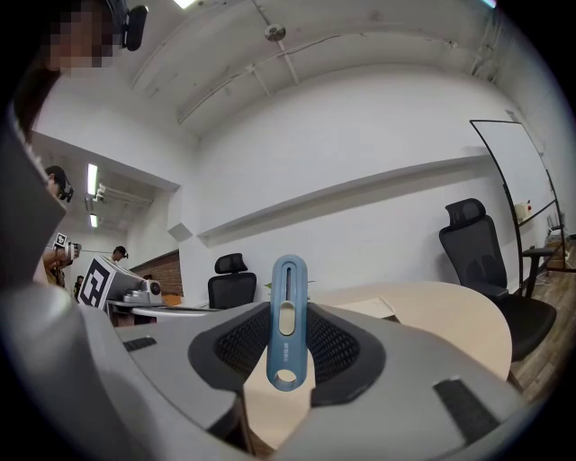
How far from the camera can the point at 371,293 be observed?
726 millimetres

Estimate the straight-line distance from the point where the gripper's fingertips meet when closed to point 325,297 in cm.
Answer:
91.8

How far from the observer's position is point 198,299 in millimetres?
1259

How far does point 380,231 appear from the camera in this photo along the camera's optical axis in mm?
917

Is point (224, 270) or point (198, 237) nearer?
point (224, 270)

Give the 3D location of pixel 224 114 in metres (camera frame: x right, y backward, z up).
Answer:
(-0.939, -1.516, 1.719)

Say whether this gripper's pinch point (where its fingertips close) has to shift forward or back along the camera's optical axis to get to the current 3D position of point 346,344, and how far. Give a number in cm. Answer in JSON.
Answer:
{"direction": "back", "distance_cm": 4.9}

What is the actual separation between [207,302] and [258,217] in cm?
98.4

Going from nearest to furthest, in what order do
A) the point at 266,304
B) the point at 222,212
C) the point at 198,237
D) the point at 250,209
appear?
the point at 266,304 < the point at 250,209 < the point at 222,212 < the point at 198,237

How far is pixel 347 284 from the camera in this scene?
95.3 centimetres

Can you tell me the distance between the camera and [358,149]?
0.898m

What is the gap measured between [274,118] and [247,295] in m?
1.828

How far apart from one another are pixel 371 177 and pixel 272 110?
1.377 metres

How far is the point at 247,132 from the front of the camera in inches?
53.34

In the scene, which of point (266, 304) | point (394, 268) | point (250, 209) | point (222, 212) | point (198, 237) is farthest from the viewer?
point (198, 237)

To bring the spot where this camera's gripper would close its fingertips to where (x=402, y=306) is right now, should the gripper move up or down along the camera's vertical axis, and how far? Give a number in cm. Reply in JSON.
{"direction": "down", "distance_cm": 25.2}

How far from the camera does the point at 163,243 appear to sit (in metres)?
1.880

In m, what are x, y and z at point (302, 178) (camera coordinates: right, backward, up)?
(0.112, -1.029, 0.421)

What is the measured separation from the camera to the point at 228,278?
3.900ft

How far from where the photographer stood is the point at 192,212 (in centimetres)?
143.0

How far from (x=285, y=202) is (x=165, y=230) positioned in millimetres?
2297

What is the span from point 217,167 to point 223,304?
151.8 centimetres

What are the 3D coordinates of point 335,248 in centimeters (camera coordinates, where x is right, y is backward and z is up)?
(36.4, -102.3, -12.6)

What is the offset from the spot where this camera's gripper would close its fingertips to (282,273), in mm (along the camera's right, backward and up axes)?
(2, -2, 19)

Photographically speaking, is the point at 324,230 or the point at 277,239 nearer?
the point at 324,230

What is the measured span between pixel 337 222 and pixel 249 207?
0.765m
